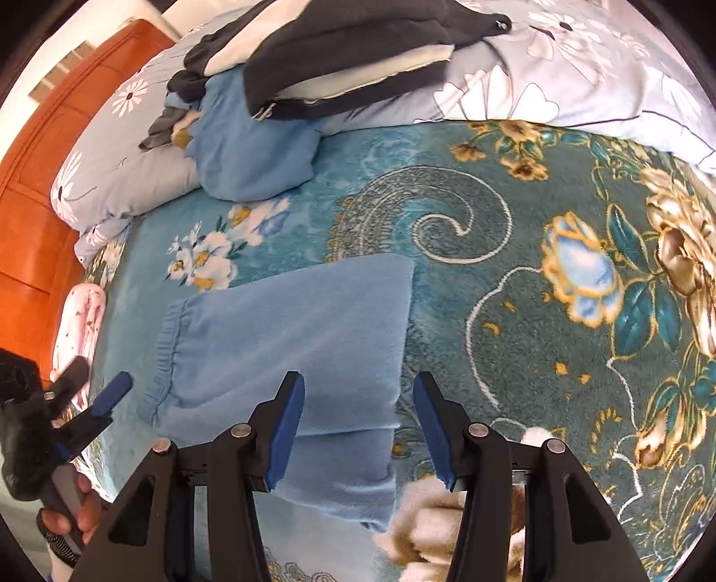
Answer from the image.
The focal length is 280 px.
1. From the camera's point of view, is the point at (199, 162) more than 50 centimeters away? Answer yes or no.
No.
2. From the camera's point of view, is the point at (497, 444) more than 5 centimeters away? Answer yes or no.
Yes.
3. From the camera's point of view, is the point at (337, 147) more than 50 centimeters away? Answer yes or no.
No.
4. From the camera's point of view, is the point at (523, 368) more than 6 centimeters away? Answer yes or no.
Yes.
